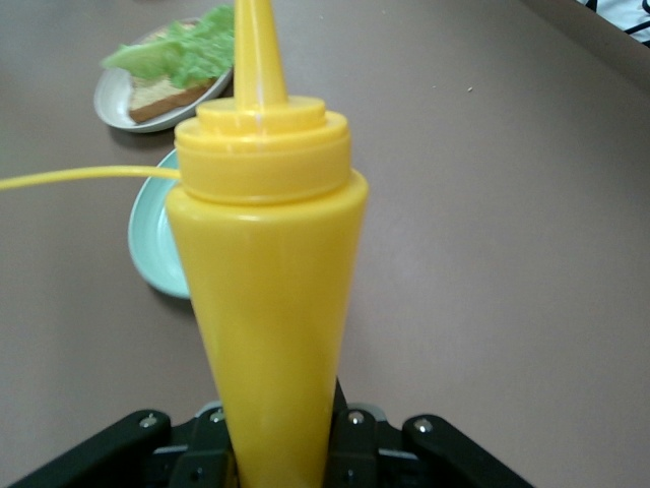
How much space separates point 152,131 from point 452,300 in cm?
38.4

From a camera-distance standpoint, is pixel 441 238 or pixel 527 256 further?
pixel 441 238

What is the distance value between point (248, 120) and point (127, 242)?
1.280ft

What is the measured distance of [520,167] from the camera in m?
0.329

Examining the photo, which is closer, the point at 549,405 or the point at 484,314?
the point at 549,405

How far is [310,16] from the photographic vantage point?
512 millimetres

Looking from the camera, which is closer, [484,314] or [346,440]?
[346,440]

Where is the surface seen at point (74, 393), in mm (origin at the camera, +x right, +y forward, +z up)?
(-218, 335, -128)

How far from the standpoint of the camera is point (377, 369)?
0.920ft

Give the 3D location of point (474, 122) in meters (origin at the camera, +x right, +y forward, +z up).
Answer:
(0.137, 0.363, 0.114)

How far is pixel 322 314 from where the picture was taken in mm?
77

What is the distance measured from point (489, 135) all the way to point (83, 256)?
42.0 cm

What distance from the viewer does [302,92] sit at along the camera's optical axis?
17.53 inches

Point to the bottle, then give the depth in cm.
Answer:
[266, 305], 7.0 cm

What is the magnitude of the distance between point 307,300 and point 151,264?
0.318 meters

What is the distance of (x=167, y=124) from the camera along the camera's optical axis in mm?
450

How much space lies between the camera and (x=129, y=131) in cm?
46.5

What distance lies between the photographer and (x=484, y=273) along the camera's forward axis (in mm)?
293
